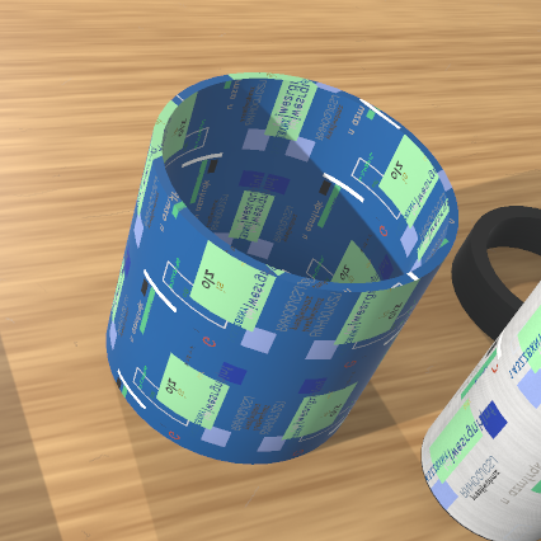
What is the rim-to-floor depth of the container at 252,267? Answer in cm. 10.5 centimeters
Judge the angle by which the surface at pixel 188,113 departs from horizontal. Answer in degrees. 90°
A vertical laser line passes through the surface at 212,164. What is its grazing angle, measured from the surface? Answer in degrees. 0°
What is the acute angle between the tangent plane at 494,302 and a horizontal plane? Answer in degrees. 89°
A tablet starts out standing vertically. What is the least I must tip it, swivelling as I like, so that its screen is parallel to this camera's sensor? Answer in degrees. 44°
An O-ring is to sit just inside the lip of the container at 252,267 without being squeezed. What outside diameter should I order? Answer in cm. 11.0 centimeters
